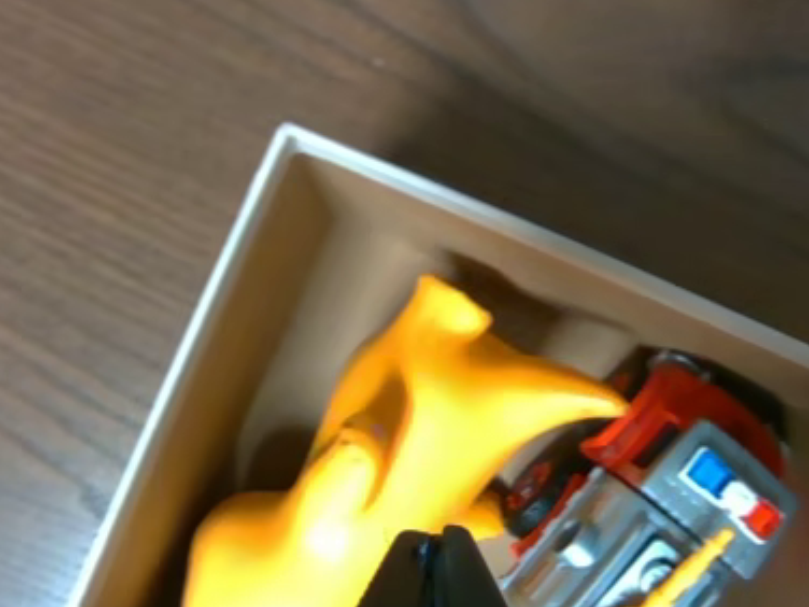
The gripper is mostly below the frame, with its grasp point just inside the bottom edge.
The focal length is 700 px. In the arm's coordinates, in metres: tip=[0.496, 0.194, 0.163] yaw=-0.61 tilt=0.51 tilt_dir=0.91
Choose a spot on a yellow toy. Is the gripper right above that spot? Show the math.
Yellow toy: pixel (446, 397)
Where the gripper would land: (419, 482)
Offset right in the image ≈ 0.008 m
Offset up in the image ≈ 0.024 m
Image right, in the arm's axes = (cos(yaw), sin(yaw)) = (cos(-0.61), sin(-0.61)) = (0.820, -0.573)
Image up, in the arm's axes = (-sin(yaw), cos(yaw)) = (0.573, 0.820)
Move = offset right × image right + offset up × image up = 0.008 × (0.820, -0.573) + 0.024 × (0.573, 0.820) = (0.020, 0.015) m
Goal = tip + move = (0.496, 0.194) + (0.020, 0.015) = (0.516, 0.209) m
Length of the move = √(0.020² + 0.015²) = 0.025 m
Lined up (within 0.02 m)? 0.025 ≥ 0.02, so no
